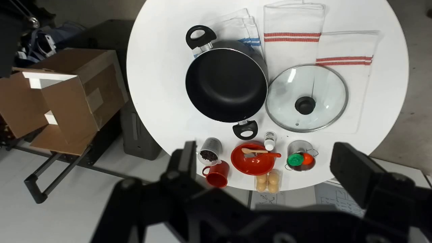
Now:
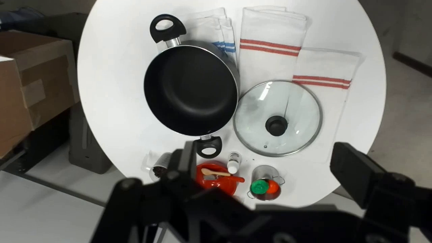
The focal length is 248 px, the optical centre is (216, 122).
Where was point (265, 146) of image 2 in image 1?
[297, 124]
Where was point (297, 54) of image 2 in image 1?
[317, 39]
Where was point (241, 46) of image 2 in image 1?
[265, 40]
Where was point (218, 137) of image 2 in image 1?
[254, 121]
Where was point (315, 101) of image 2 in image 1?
[339, 79]
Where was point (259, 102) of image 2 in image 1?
[287, 86]
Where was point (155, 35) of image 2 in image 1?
[190, 43]
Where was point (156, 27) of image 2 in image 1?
[191, 37]
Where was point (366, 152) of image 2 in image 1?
[394, 119]
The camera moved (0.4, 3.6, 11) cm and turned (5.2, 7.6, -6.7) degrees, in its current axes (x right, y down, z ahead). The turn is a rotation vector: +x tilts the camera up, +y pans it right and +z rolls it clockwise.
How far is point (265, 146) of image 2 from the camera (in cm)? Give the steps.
Match in image 1: (297, 124)
Lens distortion: small
With the camera's turn undone = (297, 124) rotated by (-5.2, -7.6, 6.7) degrees = (260, 153)
Parallax in y = 153 - 146 = 7 px, too small to triangulate
Depth ≈ 77.5 cm
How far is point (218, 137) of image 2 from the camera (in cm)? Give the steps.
Match in image 1: (254, 121)
Lens distortion: small
With the camera's turn undone = (254, 121) rotated by (-5.2, -7.6, 6.7) degrees = (220, 146)
Parallax in y = 146 - 137 = 9 px, too small to triangulate
Depth ≈ 68.2 cm
